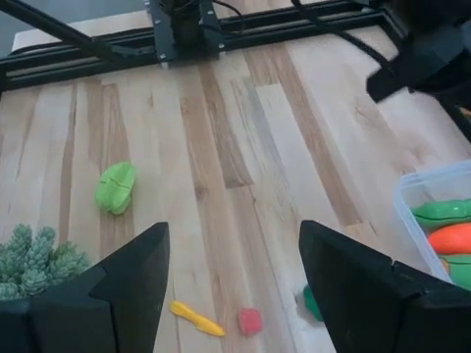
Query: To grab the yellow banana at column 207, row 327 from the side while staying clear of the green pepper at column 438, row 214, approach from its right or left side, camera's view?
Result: left
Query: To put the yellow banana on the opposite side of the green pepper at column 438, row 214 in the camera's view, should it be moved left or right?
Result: right
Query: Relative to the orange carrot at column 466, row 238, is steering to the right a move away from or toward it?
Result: toward
